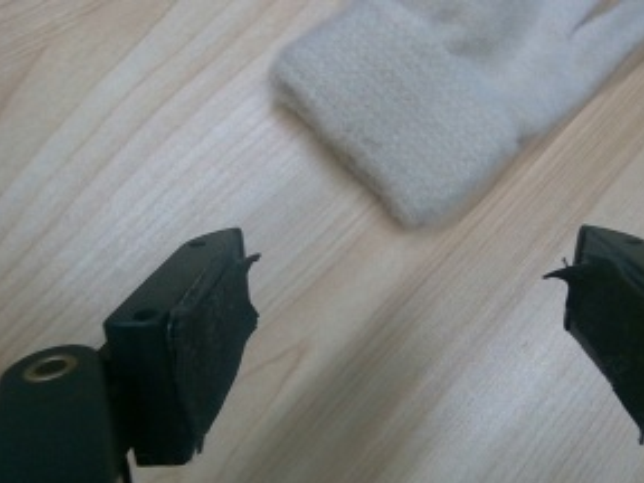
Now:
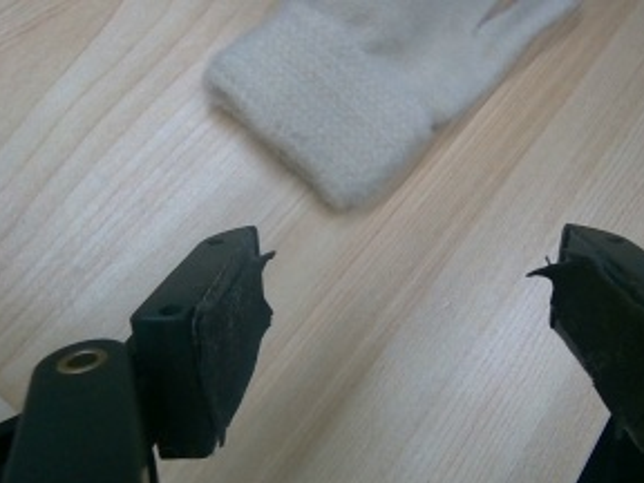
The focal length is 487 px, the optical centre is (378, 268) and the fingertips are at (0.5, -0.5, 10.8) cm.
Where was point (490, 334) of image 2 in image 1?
[570, 381]
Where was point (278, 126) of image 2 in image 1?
[348, 129]
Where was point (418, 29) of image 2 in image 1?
[509, 30]
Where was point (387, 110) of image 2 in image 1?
[471, 119]
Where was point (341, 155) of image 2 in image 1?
[416, 166]
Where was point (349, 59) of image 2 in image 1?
[432, 59]
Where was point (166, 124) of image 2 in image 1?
[225, 119]
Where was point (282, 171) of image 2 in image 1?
[348, 179]
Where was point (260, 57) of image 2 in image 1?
[334, 51]
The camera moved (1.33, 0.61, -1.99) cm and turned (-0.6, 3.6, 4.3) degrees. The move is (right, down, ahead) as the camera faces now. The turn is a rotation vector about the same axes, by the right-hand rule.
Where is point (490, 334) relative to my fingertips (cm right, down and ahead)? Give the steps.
Match in image 1: (570, 381)
Lens distortion: small
Corrected for the turn = (570, 381) rotated by (0.6, -3.6, -4.3) degrees = (543, 360)
Parallax in x = 543 - 490 = 53 px
Pixels from centre = 543 - 378 = 165 px
Depth = (focal length * move right - pixels from centre * move ahead) / parallax = (487 * 1.33 - 165 * (-1.99)) / 53 = (647.71 - (-328.35)) / 53 = 976.06 / 53 = 18.4 cm
Right of the camera = (x - centre x) * depth / focal length = (490 - 378) * 18.4 / 487 = 4.2 cm
Down from the camera = (y - centre y) * depth / focal length = (334 - 268) * 18.4 / 487 = 2.5 cm
From the fingertips = (right, down, depth) - fingertips = (4.2, 2.5, 18.4) - (0.5, -0.5, 10.8) = (3.7, 3.0, 7.6) cm
Between the fingers? no
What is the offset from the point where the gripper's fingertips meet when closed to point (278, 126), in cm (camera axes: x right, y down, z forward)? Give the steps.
Match in image 1: (348, 129)
Lens distortion: small
Corrected for the turn = (348, 129) rotated by (0.6, -3.6, -4.3) degrees = (306, 126)
Parallax in x = 306 - 278 = 28 px
Pixels from centre = 306 - 378 = -72 px
Depth = (focal length * move right - pixels from centre * move ahead) / parallax = (487 * 1.33 - (-72) * (-1.99)) / 28 = (647.71 - 143.28) / 28 = 504.43 / 28 = 18.0 cm
Right of the camera = (x - centre x) * depth / focal length = (278 - 378) * 18.0 / 487 = -3.7 cm
Down from the camera = (y - centre y) * depth / focal length = (126 - 268) * 18.0 / 487 = -5.2 cm
From the fingertips = (right, down, depth) - fingertips = (-3.7, -5.2, 18.0) - (0.5, -0.5, 10.8) = (-4.2, -4.7, 7.2) cm
Between the fingers? no
